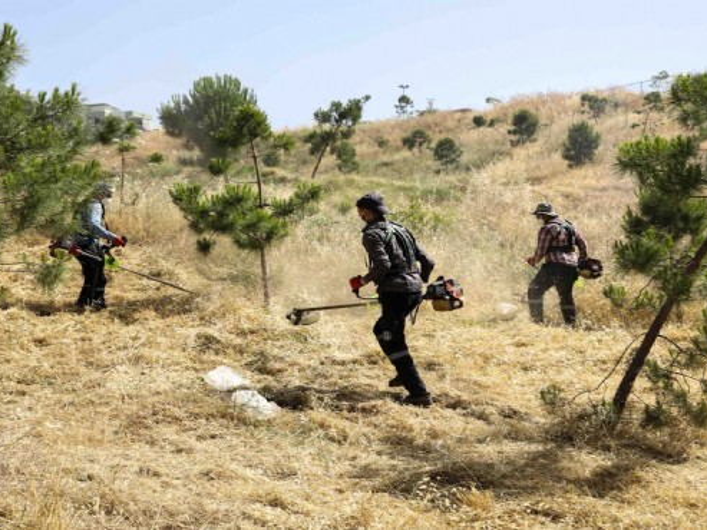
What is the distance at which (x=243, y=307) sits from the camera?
8.13 metres

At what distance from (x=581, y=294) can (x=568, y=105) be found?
89.2ft

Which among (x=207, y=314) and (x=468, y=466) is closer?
(x=468, y=466)

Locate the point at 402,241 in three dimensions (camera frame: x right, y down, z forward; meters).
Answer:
(0.36, -0.17, 5.55)

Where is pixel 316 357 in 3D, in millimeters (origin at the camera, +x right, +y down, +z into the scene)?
(-335, 834, 6830)

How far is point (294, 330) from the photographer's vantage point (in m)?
7.47

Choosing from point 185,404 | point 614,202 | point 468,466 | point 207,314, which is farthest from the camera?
point 614,202

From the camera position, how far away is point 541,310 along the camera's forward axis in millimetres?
8437

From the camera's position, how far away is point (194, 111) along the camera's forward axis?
25007 millimetres

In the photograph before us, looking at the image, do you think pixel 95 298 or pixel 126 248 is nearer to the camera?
pixel 95 298

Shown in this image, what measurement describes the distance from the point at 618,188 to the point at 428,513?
15863 mm

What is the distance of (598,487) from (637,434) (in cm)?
100

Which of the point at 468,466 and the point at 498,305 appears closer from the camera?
the point at 468,466

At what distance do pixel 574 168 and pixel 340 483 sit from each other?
1958cm

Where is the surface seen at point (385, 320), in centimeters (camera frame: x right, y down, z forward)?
(23, 40, 547)

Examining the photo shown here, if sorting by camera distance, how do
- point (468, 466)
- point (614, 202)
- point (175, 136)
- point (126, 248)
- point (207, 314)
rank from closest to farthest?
point (468, 466), point (207, 314), point (126, 248), point (614, 202), point (175, 136)

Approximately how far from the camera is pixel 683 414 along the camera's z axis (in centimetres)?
496

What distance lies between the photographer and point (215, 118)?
63.7 ft

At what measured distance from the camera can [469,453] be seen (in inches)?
181

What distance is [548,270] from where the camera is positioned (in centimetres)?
828

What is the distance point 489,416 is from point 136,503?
8.79 feet

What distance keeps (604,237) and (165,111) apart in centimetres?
1799

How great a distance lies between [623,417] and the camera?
16.9 feet
